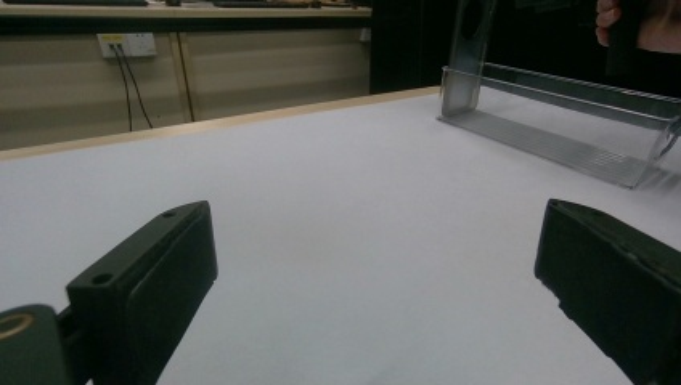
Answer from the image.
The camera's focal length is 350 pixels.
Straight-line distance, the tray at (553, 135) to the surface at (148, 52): 135.4 cm.
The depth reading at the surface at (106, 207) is 28.1 cm.
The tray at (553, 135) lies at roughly 42.9 cm from the camera.
